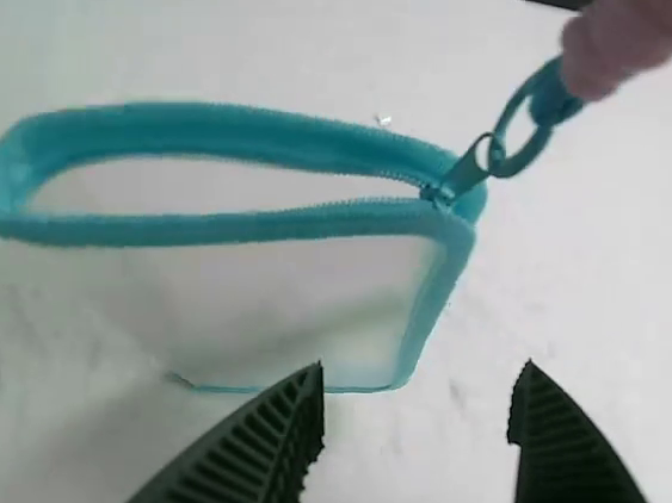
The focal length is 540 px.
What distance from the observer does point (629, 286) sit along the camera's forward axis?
1.351ft

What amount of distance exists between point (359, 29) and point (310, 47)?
51mm

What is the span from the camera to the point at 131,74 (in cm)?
38.6

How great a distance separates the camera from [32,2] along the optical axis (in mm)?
388

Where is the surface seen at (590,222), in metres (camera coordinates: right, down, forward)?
(0.205, -0.023, 0.430)

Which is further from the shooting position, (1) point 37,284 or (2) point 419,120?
(2) point 419,120

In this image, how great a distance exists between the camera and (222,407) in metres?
0.304

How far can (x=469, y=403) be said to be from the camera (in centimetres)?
33.7

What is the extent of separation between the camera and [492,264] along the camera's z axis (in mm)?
390

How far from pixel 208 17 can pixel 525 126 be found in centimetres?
27.0

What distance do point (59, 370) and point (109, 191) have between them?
0.113 meters

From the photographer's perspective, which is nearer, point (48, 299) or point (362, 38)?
point (48, 299)

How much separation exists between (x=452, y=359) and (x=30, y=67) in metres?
0.340

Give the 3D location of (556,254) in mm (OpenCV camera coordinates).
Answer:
(169, 2, 408)

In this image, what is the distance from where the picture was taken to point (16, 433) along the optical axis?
0.925 feet

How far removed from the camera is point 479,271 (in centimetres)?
38.3

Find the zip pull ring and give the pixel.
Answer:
(525, 104)
